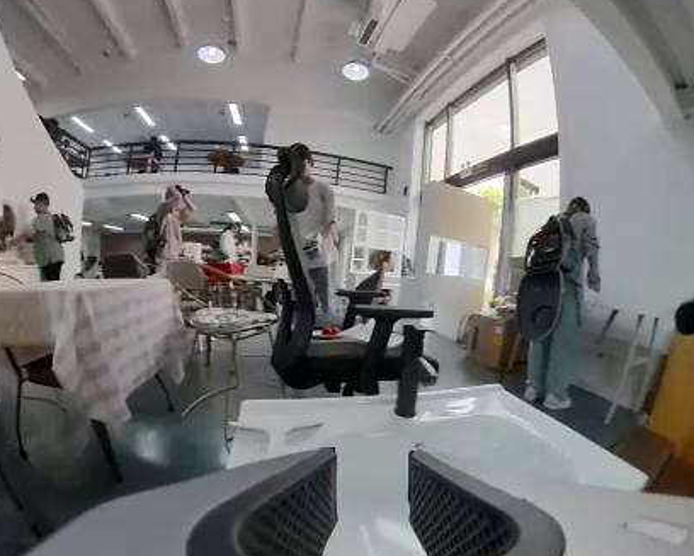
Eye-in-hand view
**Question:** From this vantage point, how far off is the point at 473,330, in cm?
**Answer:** 239.4 cm

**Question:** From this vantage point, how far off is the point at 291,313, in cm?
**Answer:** 92.9 cm

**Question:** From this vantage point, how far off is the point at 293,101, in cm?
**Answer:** 592.0 cm

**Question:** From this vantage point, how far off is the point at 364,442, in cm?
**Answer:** 34.6 cm

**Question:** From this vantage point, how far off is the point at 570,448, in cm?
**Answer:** 29.5 cm

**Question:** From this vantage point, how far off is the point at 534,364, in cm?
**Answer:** 145.9 cm

